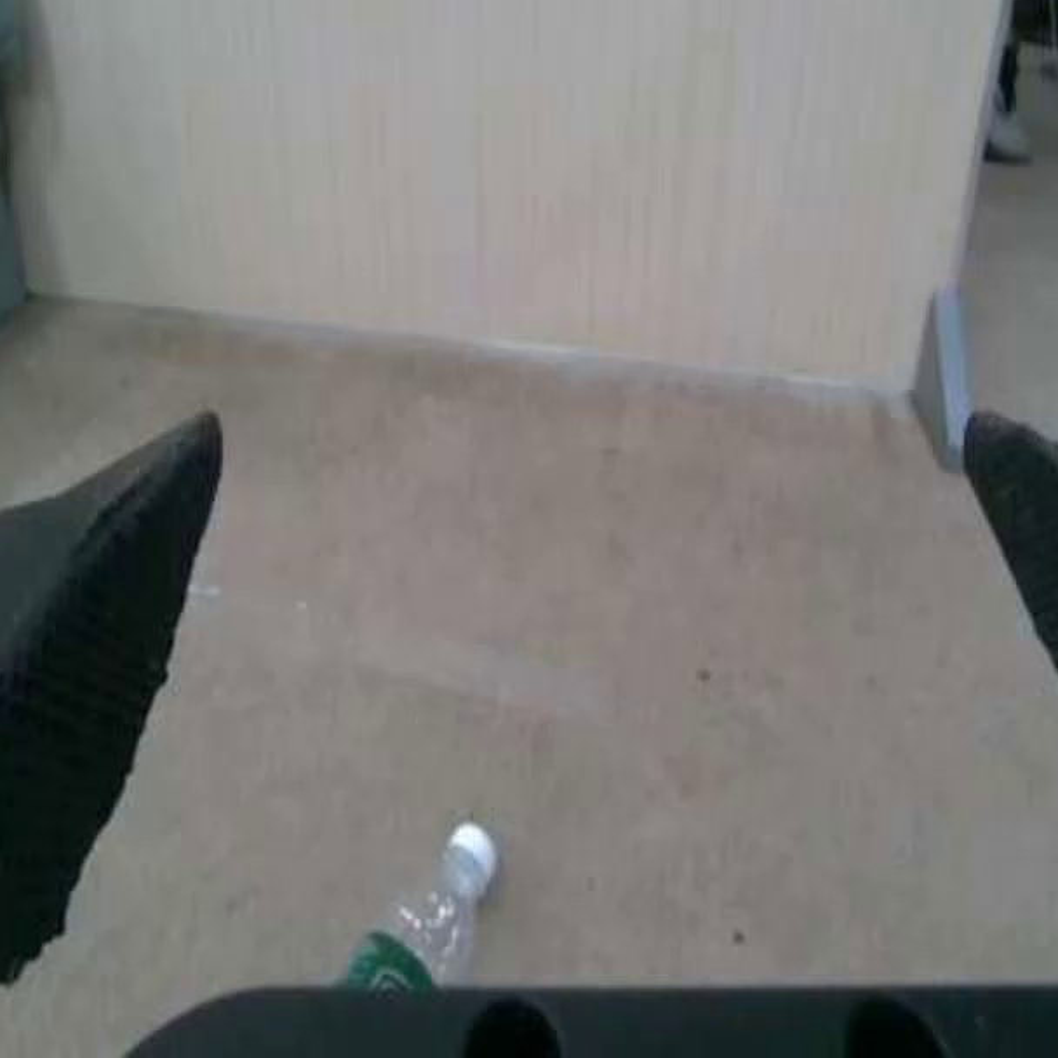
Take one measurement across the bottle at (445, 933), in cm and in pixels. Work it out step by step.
Actual size: about 5.9 cm
Edges: (401, 896), (470, 954)
Size in the image = sqrt((470 - 401)^2 + (954 - 896)^2) = 90 px
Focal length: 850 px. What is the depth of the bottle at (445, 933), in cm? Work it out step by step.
Distance from the camera = focal length * actual size / size in the image = 850 * 5.9 / 90 = 55.7 cm
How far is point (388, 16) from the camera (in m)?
0.98
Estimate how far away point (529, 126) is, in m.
1.00
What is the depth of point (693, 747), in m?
0.64
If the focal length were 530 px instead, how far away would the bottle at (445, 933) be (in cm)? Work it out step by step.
Distance from the camera = focal length * actual size / size in the image = 530 * 5.9 / 90 = 34.7 cm
